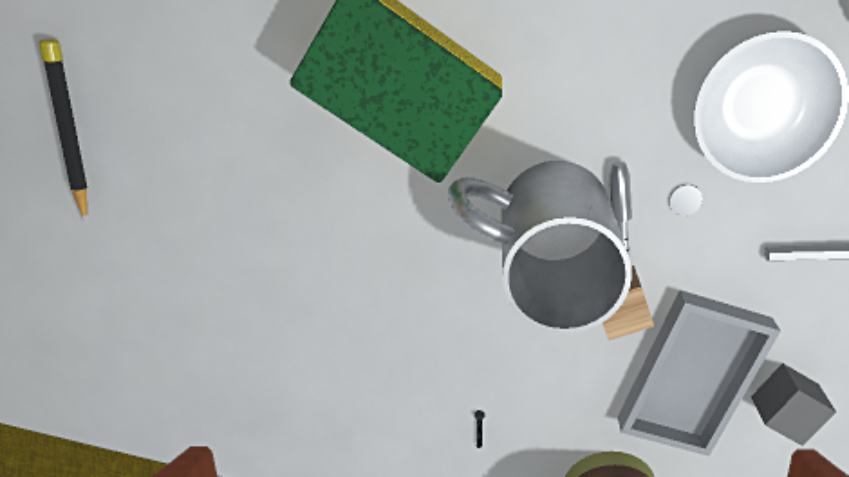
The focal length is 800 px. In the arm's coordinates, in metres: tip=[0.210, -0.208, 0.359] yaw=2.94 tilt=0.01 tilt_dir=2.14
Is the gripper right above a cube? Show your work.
Cube: pixel (629, 313)
Going straight down, the gripper lands at: (496, 48)
Error right in the image ≈ 0.081 m
Error up in the image ≈ -0.151 m
Image right, in the arm's axes = (cos(yaw), sin(yaw)) = (cos(2.94), sin(2.94)) = (-0.980, 0.200)
Image up, in the arm's axes = (-sin(yaw), cos(yaw)) = (-0.200, -0.980)
Move = error right × image right + error up × image up = 0.081 × (-0.980, 0.200) + (-0.151) × (-0.200, -0.980) = (-0.049, 0.164) m
Target = tip + move = (0.210, -0.208) + (-0.049, 0.164) = (0.161, -0.044) m
Length of the move = √((-0.049)² + 0.164²) = 0.171 m
Lined up (within 0.02 m)? 0.171 ≥ 0.02, so no
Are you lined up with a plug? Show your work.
Plug: pixel (622, 197)
Going straight down, the gripper lands at: (496, 48)
Error right in the image ≈ 0.074 m
Error up in the image ≈ -0.083 m
Image right, in the arm's axes = (cos(yaw), sin(yaw)) = (cos(2.94), sin(2.94)) = (-0.980, 0.200)
Image up, in the arm's axes = (-sin(yaw), cos(yaw)) = (-0.200, -0.980)
Move = error right × image right + error up × image up = 0.074 × (-0.980, 0.200) + (-0.083) × (-0.200, -0.980) = (-0.056, 0.096) m
Target = tip + move = (0.210, -0.208) + (-0.056, 0.096) = (0.154, -0.112) m
Length of the move = √((-0.056)² + 0.096²) = 0.111 m
Lined up (within 0.02 m)? 0.111 ≥ 0.02, so no
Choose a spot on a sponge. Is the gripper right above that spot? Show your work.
Sponge: pixel (398, 78)
Going straight down, the gripper lands at: (496, 48)
Error right in the image ≈ -0.049 m
Error up in the image ≈ -0.008 m
Image right, in the arm's axes = (cos(yaw), sin(yaw)) = (cos(2.94), sin(2.94)) = (-0.980, 0.200)
Image up, in the arm's axes = (-sin(yaw), cos(yaw)) = (-0.200, -0.980)
Move = error right × image right + error up × image up = -0.049 × (-0.980, 0.200) + (-0.008) × (-0.200, -0.980) = (0.050, -0.002) m
Target = tip + move = (0.210, -0.208) + (0.050, -0.002) = (0.260, -0.210) m
Length of the move = √(0.050² + (-0.002)²) = 0.050 m
Lined up (within 0.02 m)? 0.050 ≥ 0.02, so no
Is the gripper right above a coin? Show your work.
Coin: pixel (685, 199)
Going straight down, the gripper lands at: (496, 48)
Error right in the image ≈ 0.114 m
Error up in the image ≈ -0.088 m
Image right, in the arm's axes = (cos(yaw), sin(yaw)) = (cos(2.94), sin(2.94)) = (-0.980, 0.200)
Image up, in the arm's axes = (-sin(yaw), cos(yaw)) = (-0.200, -0.980)
Move = error right × image right + error up × image up = 0.114 × (-0.980, 0.200) + (-0.088) × (-0.200, -0.980) = (-0.094, 0.109) m
Target = tip + move = (0.210, -0.208) + (-0.094, 0.109) = (0.116, -0.099) m
Length of the move = √((-0.094)² + 0.109²) = 0.144 m
Lined up (within 0.02 m)? 0.144 ≥ 0.02, so no
